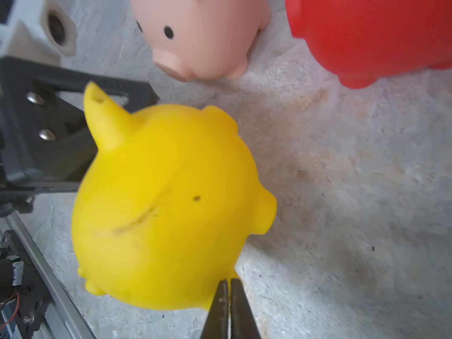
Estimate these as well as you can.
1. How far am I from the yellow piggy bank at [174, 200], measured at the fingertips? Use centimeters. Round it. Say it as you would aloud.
five centimetres
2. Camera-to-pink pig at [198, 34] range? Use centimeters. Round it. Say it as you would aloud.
fourteen centimetres
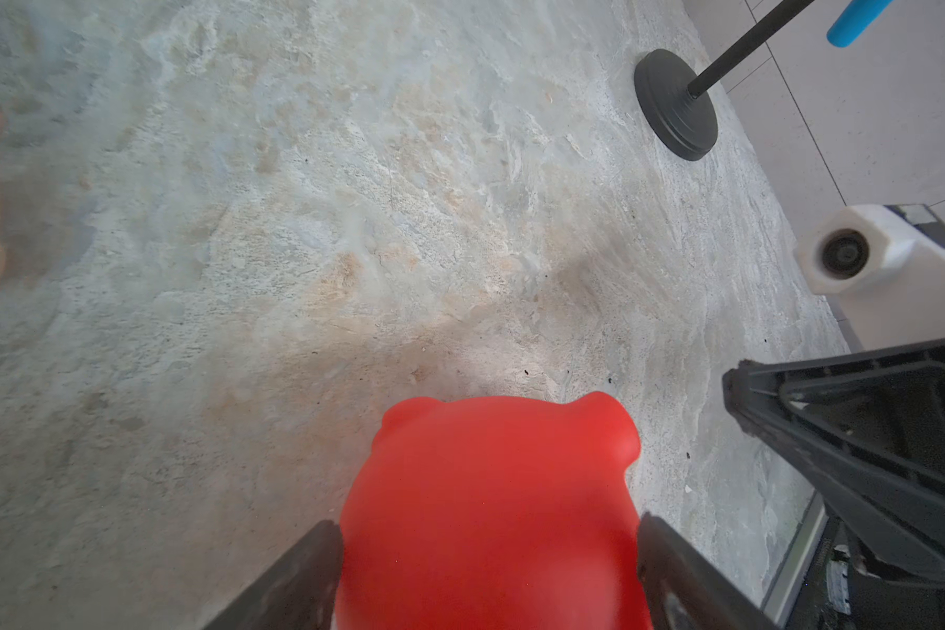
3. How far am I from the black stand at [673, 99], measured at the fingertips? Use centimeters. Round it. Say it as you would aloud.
forty-two centimetres
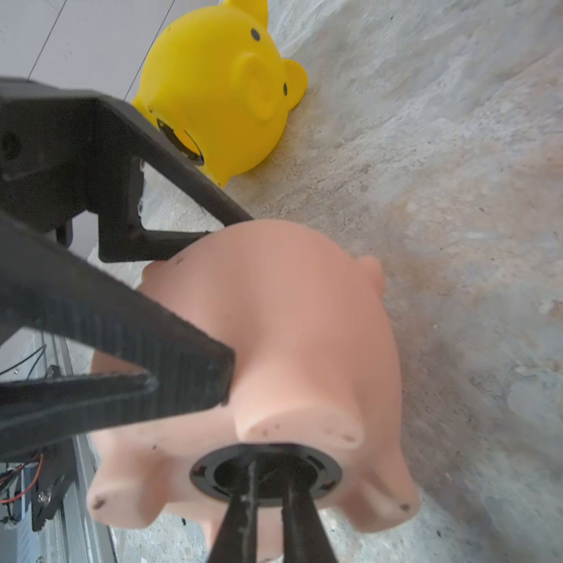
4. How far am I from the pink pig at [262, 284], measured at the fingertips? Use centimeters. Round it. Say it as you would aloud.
five centimetres
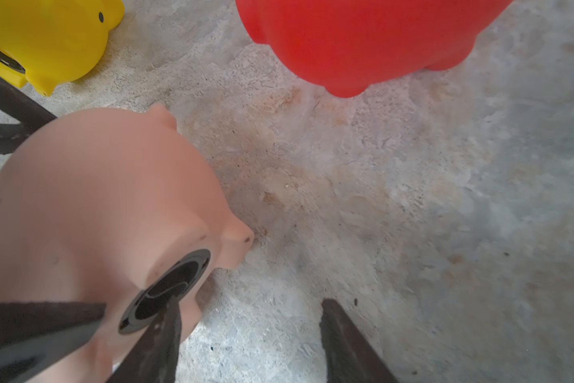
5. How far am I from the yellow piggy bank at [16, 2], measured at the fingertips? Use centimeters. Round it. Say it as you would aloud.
twenty-five centimetres
